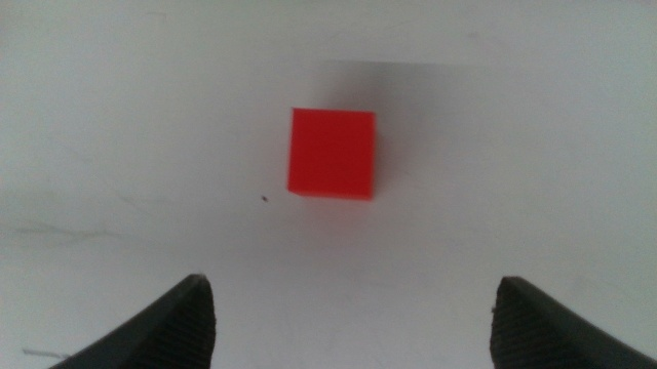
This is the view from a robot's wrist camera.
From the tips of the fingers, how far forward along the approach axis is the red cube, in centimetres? 16.7
